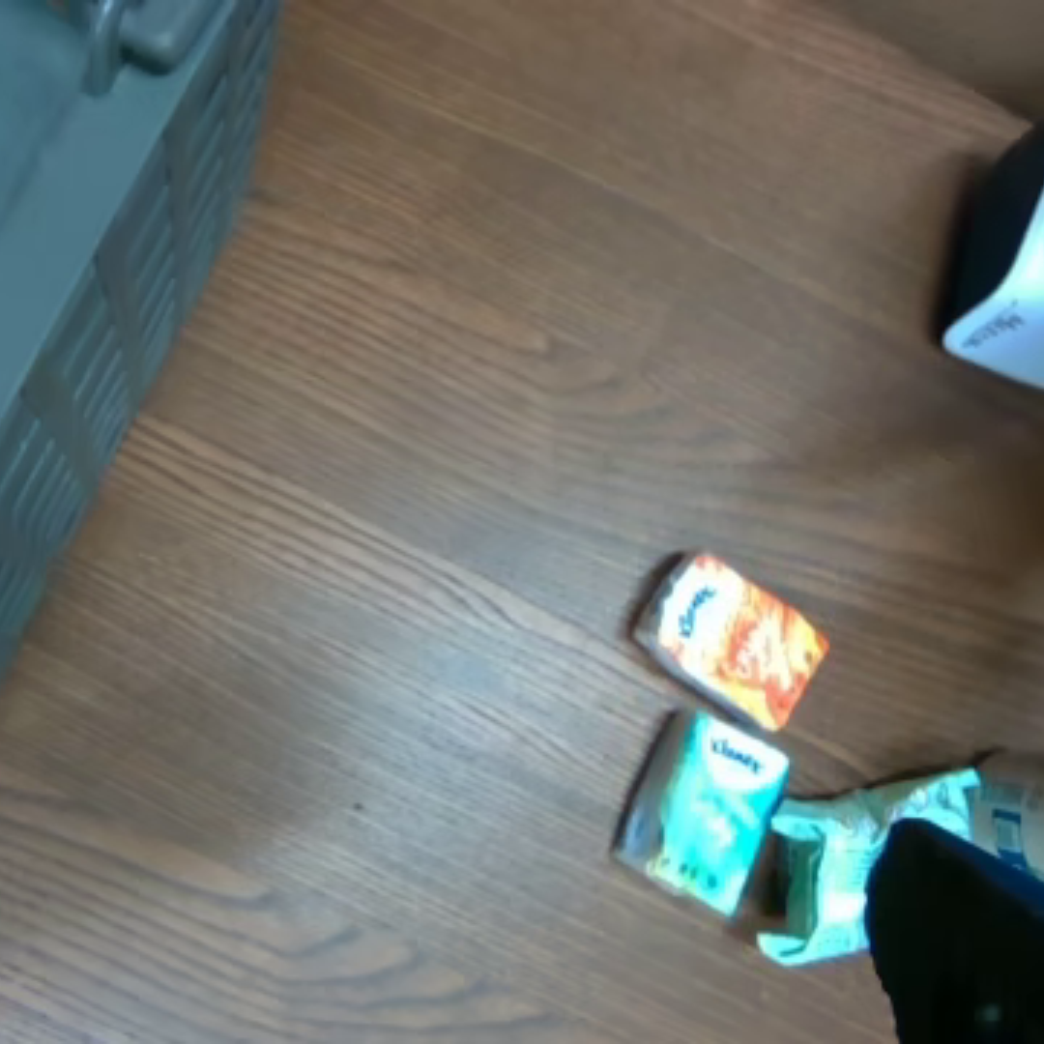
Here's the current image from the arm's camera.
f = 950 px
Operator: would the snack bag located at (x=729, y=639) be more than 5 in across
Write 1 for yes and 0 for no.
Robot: 0
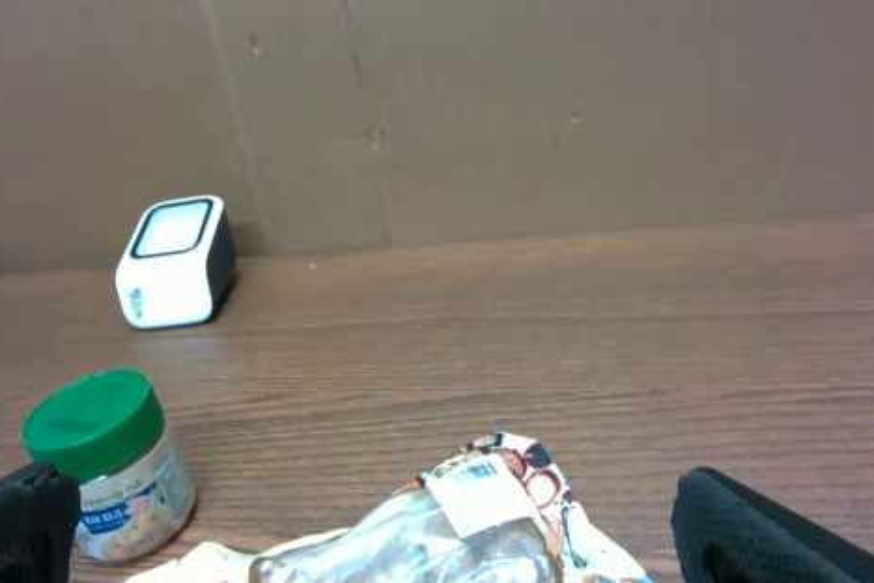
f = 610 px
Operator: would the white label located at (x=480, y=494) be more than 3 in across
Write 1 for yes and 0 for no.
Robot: 0
